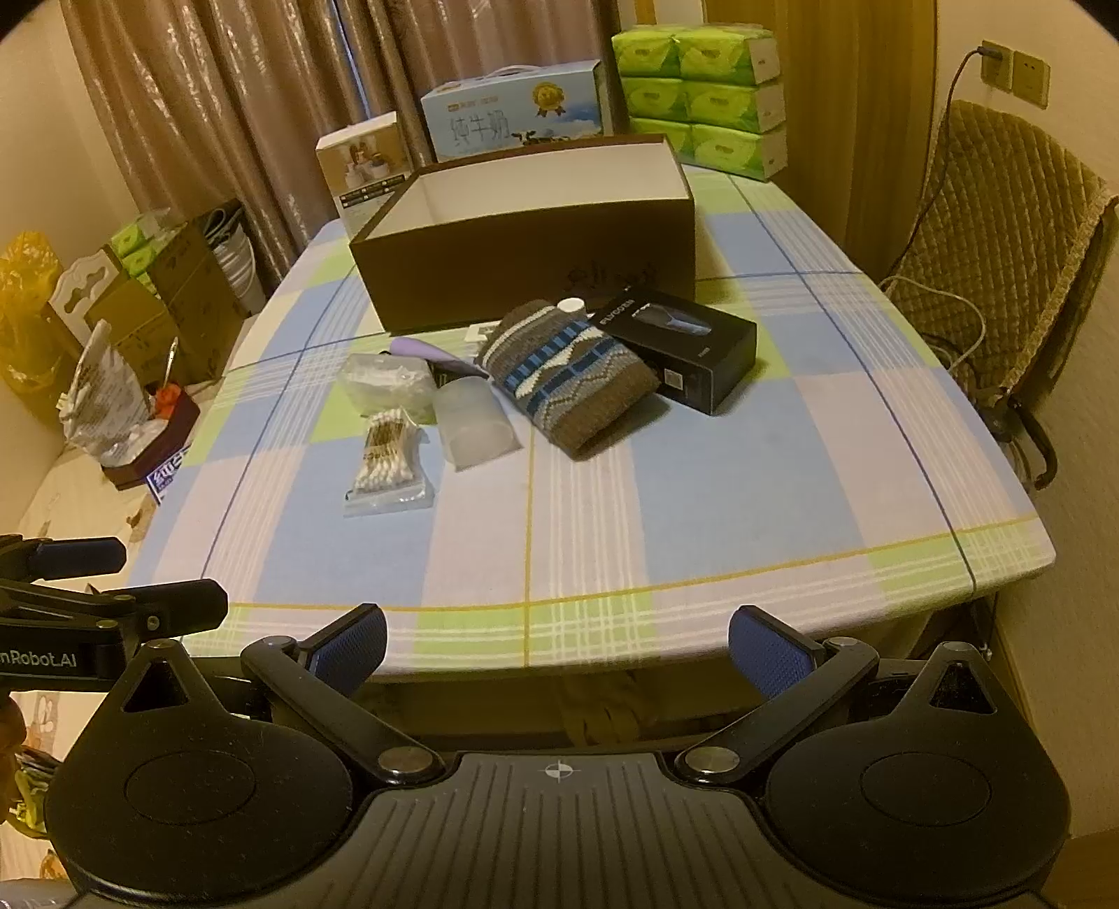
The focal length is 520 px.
1. What distance is the brown box near x=588, y=219 from the camera at in m?
Roughly 0.430 m
2. Depth to the knitted pouch near x=565, y=373, please. [m]
Roughly 0.395 m
3. Hey, how wide's the knitted pouch near x=565, y=373 in m?
Roughly 0.089 m
